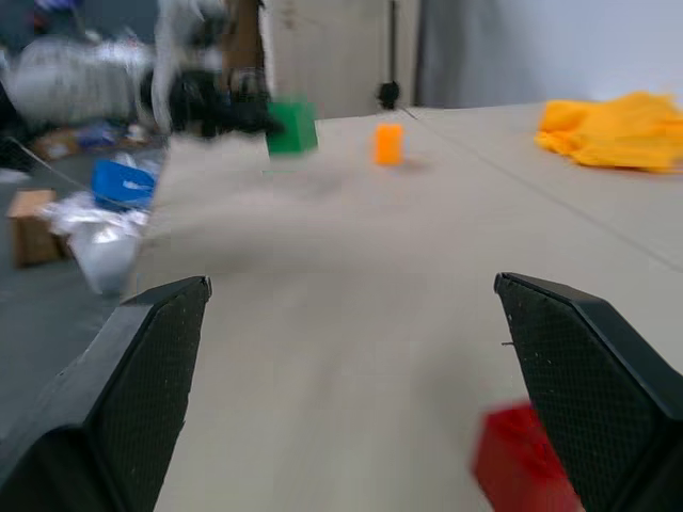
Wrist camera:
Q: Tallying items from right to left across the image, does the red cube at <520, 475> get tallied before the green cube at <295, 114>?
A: yes
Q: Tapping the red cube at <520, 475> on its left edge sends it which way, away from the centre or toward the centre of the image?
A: away from the centre
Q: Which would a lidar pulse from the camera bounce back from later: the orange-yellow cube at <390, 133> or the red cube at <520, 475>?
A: the orange-yellow cube
